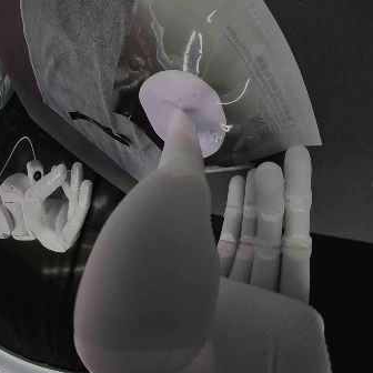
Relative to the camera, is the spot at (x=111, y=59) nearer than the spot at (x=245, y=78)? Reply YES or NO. NO.
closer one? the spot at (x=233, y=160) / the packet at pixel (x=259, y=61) The packet at pixel (x=259, y=61).
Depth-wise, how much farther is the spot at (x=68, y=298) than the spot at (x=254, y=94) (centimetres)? 80.1cm.
